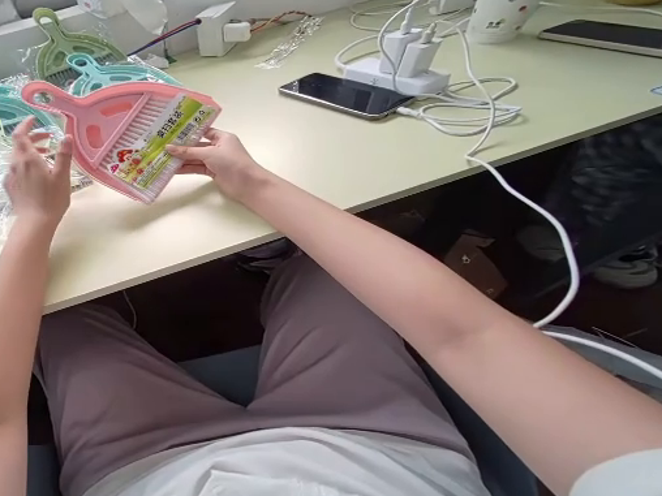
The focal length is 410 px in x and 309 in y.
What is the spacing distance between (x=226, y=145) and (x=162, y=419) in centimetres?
38.5

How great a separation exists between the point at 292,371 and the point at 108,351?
22.6 centimetres

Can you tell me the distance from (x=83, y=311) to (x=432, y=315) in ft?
1.562

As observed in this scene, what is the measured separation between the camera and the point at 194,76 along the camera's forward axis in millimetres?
682

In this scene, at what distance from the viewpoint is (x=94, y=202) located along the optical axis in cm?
42.8

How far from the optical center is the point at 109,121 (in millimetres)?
380

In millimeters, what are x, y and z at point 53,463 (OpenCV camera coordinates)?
(-288, 323, 399)

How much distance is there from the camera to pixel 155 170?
39.5 cm

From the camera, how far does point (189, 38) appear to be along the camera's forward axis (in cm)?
71.1

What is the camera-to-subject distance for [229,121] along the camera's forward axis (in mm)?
720

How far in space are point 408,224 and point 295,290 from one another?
2.345ft

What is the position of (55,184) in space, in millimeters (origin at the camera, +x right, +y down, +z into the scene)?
(-242, -78, 324)

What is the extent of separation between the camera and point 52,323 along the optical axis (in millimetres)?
521

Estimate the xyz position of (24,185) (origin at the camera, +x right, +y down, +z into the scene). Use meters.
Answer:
(-0.268, -0.076, 0.311)

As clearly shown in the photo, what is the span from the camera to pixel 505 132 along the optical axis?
54.5 cm

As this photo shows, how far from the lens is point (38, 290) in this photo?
0.939 ft
